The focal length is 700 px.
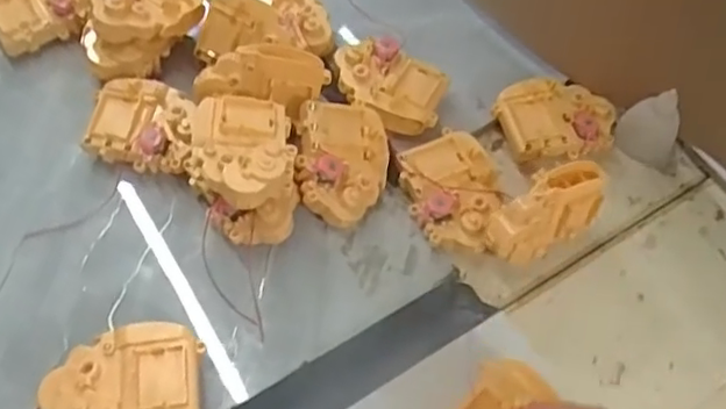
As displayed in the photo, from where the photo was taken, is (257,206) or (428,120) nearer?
(257,206)

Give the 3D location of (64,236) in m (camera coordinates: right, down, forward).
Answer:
(-0.229, 0.025, 0.540)

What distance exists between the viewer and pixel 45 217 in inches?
21.48

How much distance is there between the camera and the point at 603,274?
550 millimetres

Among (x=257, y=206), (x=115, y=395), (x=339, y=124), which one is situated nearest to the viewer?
(x=115, y=395)

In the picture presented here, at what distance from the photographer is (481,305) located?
1.742ft

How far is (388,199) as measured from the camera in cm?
57.0

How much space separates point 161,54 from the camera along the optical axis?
608mm

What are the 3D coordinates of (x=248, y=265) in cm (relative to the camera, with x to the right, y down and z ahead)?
(-8.7, 4.6, 53.4)

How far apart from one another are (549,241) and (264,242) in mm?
218

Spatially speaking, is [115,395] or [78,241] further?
[78,241]

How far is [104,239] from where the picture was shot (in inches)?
21.22

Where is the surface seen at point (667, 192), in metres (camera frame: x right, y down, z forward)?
(0.256, -0.010, 0.592)

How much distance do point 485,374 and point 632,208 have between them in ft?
0.754

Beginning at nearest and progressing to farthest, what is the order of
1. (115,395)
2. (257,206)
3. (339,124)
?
(115,395)
(257,206)
(339,124)

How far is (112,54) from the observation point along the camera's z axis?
0.585 meters

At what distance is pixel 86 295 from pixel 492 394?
0.301m

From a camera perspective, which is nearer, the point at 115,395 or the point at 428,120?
the point at 115,395

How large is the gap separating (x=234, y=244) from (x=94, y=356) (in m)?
0.126

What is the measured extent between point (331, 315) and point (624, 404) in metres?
0.221

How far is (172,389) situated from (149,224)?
0.471 ft

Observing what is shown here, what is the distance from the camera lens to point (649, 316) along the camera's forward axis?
54.1 centimetres

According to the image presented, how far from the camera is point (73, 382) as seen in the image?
17.77 inches
